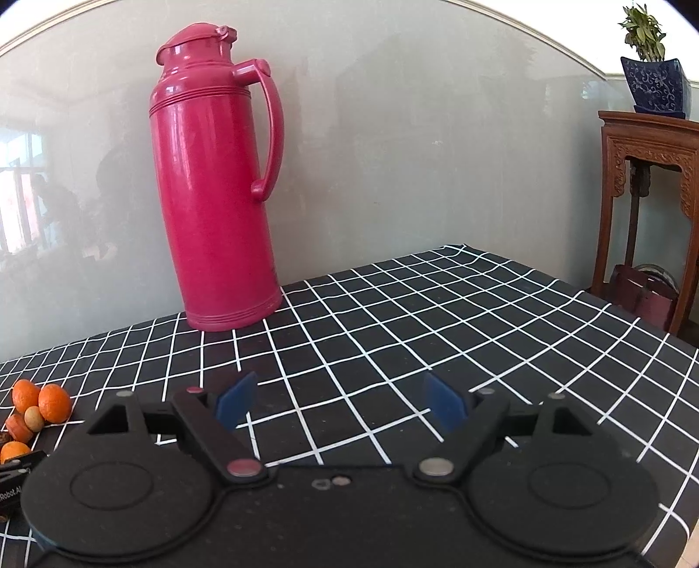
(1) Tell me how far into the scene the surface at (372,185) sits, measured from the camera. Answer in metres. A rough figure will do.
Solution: Roughly 0.52 metres.
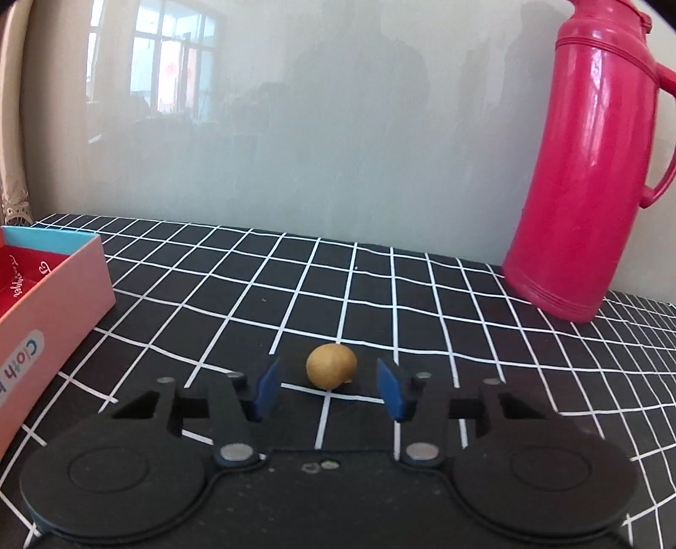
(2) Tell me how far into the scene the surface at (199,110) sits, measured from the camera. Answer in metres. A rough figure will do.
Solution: Roughly 0.32 metres.
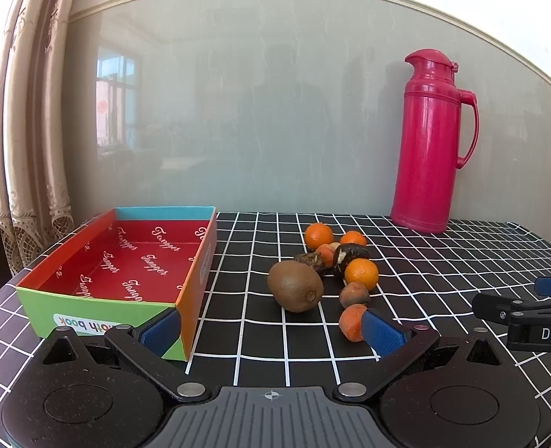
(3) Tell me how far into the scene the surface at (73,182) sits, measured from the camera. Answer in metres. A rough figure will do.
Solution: Roughly 0.56 metres.
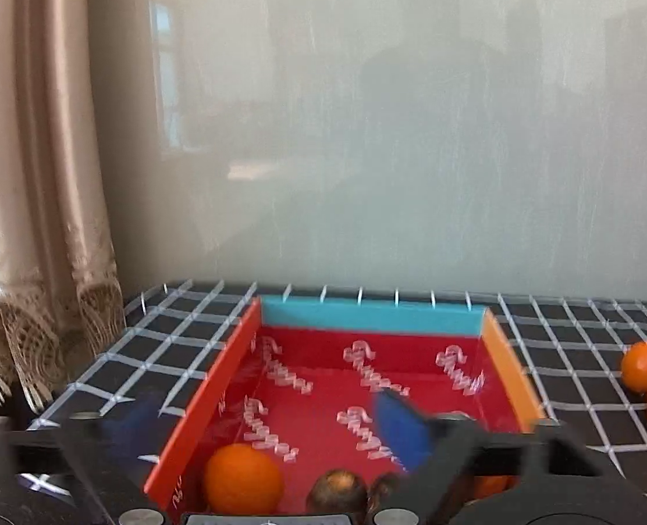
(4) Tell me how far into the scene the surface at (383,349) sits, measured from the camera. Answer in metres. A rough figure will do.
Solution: Roughly 0.31 metres.
